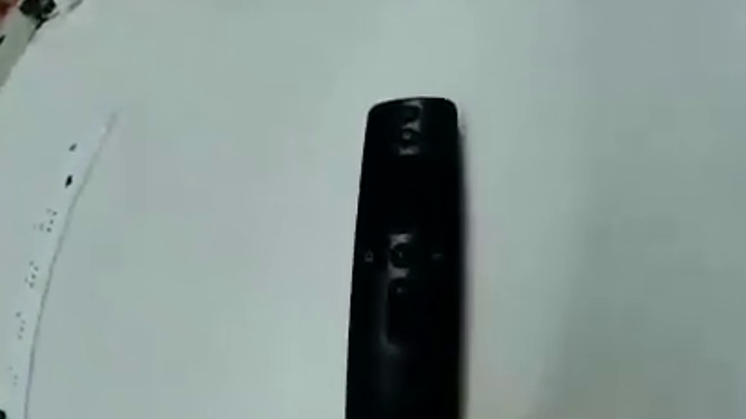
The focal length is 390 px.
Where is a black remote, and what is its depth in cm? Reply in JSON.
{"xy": [403, 298], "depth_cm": 11.9}
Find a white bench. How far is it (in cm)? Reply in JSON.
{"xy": [677, 196], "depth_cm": 13.5}
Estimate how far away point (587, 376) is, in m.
0.12
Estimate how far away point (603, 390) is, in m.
0.12
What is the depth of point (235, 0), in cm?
21.8
